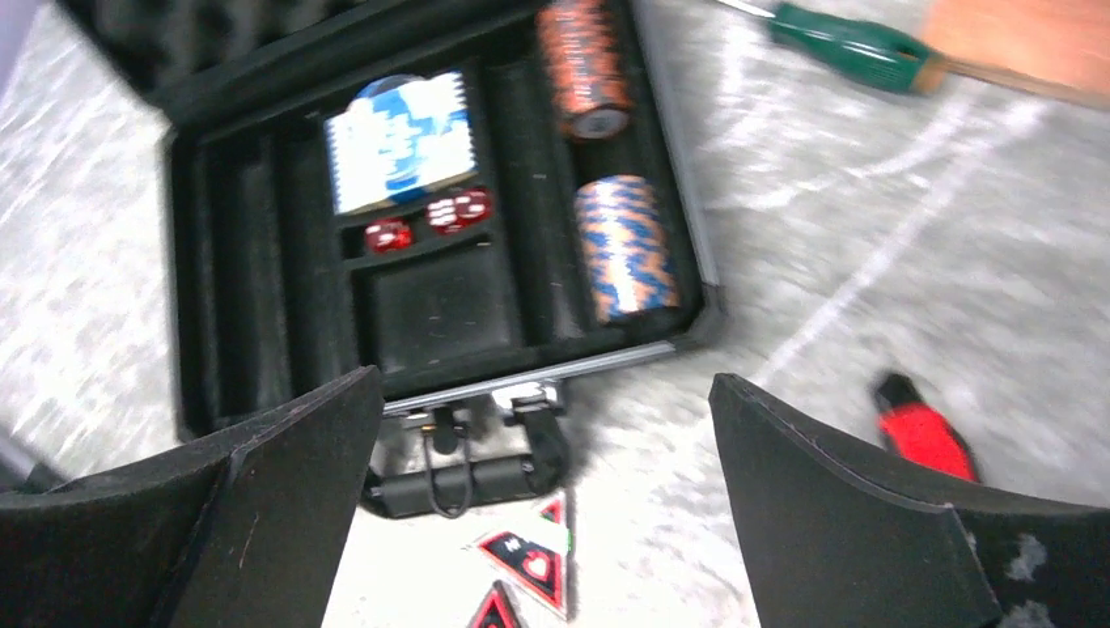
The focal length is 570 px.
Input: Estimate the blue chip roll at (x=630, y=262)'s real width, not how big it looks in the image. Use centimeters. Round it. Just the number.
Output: 4
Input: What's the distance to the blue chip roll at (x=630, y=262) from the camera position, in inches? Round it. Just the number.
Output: 11
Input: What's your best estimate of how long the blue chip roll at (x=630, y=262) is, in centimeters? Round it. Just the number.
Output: 7
